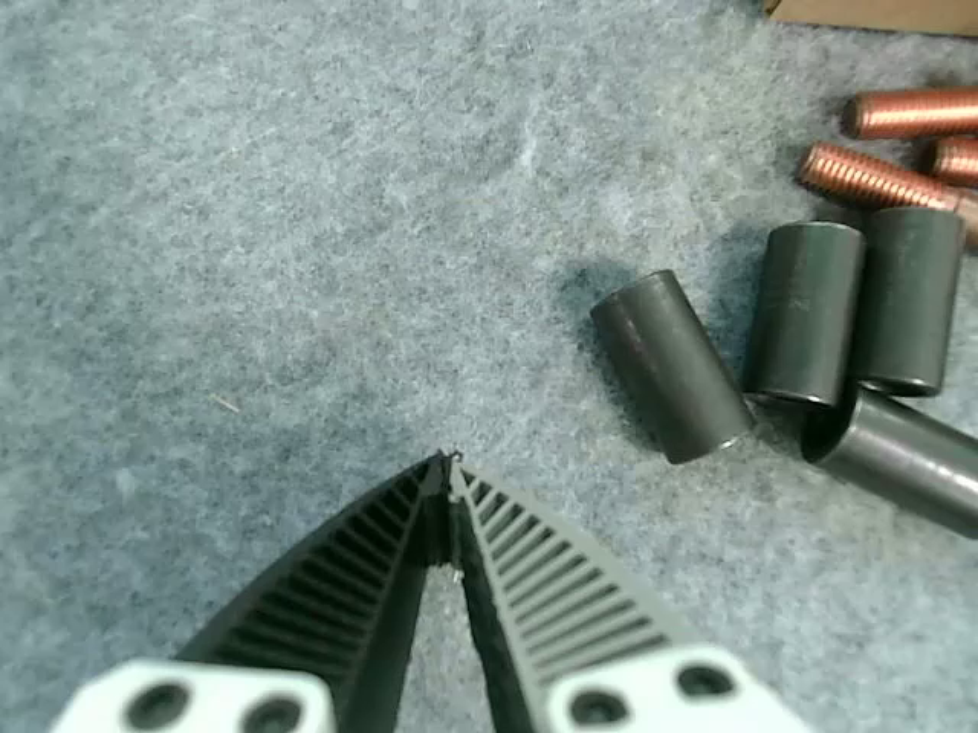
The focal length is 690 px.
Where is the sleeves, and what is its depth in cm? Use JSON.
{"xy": [671, 365], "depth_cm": 12.5}
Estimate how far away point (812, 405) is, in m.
0.128
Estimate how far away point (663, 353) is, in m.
0.126
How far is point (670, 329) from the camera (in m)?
0.126
